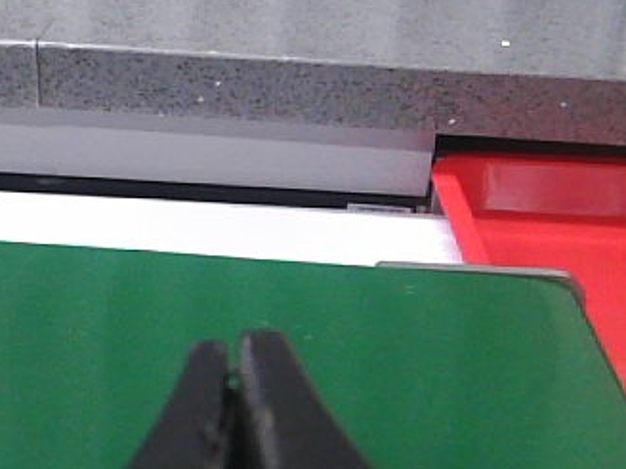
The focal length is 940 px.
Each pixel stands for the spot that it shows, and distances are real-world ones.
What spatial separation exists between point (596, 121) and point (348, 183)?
0.139 m

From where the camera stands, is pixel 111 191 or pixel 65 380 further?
pixel 111 191

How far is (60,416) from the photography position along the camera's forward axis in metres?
0.281

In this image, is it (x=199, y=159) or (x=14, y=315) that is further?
(x=199, y=159)

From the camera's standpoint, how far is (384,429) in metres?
0.290

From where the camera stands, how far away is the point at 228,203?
559 millimetres

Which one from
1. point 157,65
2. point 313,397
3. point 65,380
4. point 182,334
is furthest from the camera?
point 157,65

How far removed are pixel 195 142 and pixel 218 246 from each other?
0.068 metres

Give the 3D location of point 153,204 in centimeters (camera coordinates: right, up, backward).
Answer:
(-9.2, 1.7, -53.9)

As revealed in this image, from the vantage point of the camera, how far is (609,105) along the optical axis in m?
0.514

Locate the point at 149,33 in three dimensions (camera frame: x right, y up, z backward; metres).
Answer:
(-0.091, 0.113, -0.516)

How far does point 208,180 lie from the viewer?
1.805 ft

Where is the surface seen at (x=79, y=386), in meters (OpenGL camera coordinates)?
(-0.073, -0.047, -0.293)

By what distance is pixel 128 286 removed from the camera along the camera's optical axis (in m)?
0.341

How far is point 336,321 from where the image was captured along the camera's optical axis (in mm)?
335

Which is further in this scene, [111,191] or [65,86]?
[111,191]

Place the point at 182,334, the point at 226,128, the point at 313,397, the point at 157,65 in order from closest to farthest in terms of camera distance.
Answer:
1. the point at 313,397
2. the point at 182,334
3. the point at 157,65
4. the point at 226,128

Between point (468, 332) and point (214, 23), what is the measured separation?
0.278 m

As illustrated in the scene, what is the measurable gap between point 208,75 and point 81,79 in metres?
0.070

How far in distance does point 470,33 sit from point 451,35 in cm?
1.2

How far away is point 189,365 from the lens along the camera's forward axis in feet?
0.344

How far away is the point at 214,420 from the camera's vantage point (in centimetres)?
9.2

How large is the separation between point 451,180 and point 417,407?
9.95 inches
